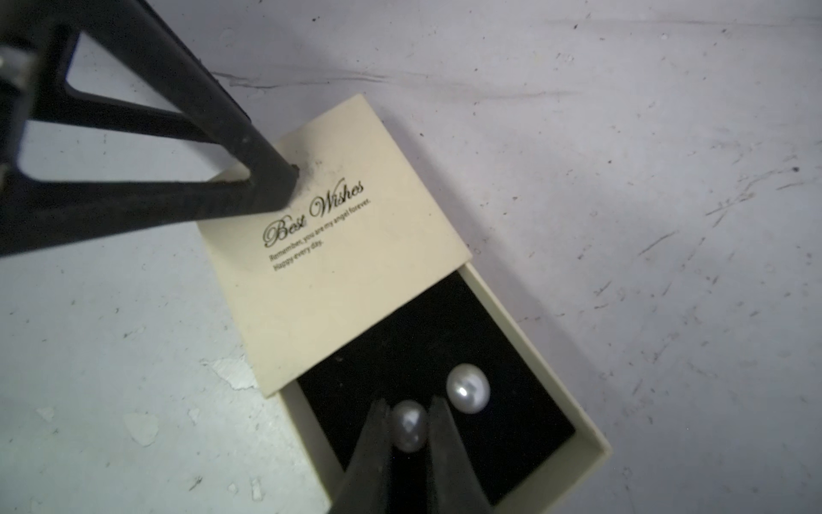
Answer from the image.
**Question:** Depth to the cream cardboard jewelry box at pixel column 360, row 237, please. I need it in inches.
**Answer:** Approximately 4.2 inches.

